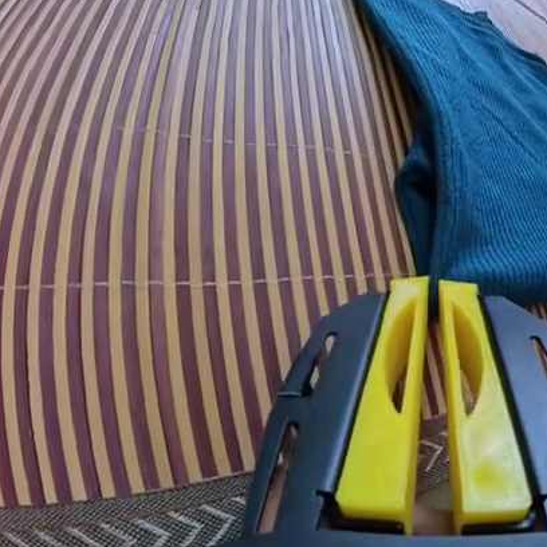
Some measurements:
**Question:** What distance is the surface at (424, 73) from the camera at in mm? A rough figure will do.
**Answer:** 299

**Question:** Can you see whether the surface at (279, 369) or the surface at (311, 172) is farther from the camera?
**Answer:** surface at (311, 172)

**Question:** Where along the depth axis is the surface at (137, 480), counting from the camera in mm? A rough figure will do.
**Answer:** 178

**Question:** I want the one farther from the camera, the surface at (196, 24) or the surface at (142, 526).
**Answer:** surface at (196, 24)

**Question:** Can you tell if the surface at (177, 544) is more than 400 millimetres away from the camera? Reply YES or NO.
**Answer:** NO

